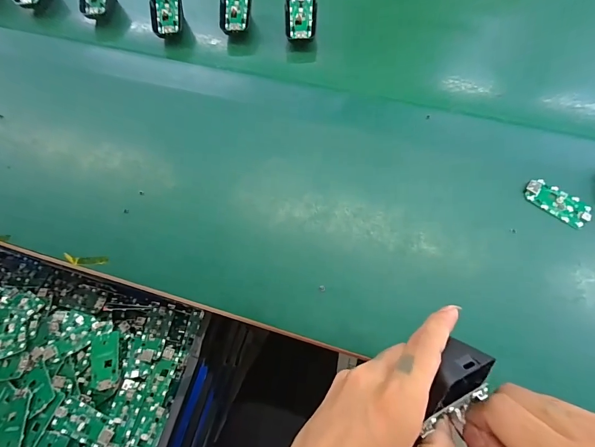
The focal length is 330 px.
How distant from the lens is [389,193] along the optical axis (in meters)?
0.369

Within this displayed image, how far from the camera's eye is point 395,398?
183mm

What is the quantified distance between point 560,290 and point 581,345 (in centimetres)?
5.1

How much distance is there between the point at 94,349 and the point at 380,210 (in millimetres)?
374

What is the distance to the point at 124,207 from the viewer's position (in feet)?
1.191

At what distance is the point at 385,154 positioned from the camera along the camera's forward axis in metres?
0.397

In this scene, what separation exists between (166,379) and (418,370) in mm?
319

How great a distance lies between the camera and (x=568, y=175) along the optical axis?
1.193 ft

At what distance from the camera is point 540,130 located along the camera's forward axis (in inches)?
15.51

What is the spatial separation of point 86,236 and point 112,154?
0.337 feet

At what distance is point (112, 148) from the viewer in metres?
0.398

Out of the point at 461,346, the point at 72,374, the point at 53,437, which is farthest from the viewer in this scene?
the point at 72,374

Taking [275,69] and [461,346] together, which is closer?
[461,346]

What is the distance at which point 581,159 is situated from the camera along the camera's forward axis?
37.4 cm

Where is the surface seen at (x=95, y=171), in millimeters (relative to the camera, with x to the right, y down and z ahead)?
(-240, -62, 381)

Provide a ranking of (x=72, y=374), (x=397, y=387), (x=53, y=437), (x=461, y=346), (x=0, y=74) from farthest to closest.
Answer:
1. (x=0, y=74)
2. (x=72, y=374)
3. (x=53, y=437)
4. (x=461, y=346)
5. (x=397, y=387)

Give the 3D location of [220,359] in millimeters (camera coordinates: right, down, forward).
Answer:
(-110, 191, 465)

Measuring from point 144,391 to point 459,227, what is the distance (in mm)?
400

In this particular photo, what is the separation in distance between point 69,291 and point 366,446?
425mm

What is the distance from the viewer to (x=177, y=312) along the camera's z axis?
0.428 meters

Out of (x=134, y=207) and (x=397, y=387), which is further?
(x=134, y=207)

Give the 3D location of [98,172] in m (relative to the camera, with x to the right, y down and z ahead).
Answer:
(-0.236, -0.061, 0.380)

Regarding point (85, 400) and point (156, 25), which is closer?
point (85, 400)
